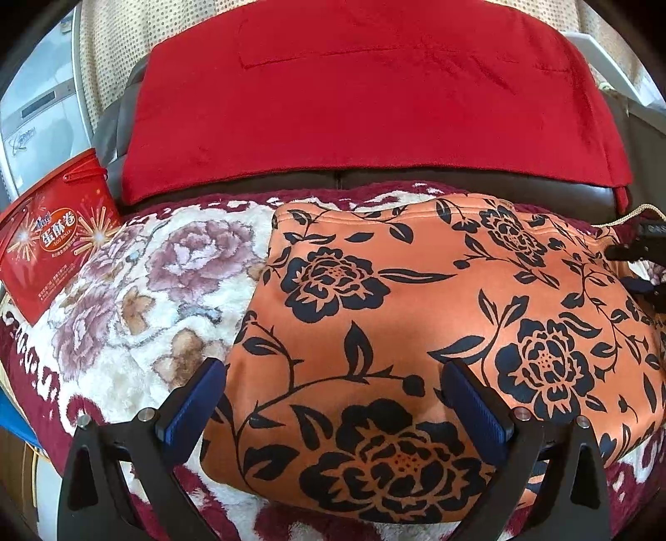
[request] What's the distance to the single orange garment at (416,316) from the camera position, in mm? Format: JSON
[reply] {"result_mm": 131}
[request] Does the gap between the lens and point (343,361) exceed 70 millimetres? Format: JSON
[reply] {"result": true}
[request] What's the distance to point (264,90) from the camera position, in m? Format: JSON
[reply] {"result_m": 0.336}
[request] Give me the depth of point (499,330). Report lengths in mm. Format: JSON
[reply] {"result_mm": 116}
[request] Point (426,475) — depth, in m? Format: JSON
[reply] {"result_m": 0.077}
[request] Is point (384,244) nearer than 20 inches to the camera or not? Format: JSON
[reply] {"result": true}
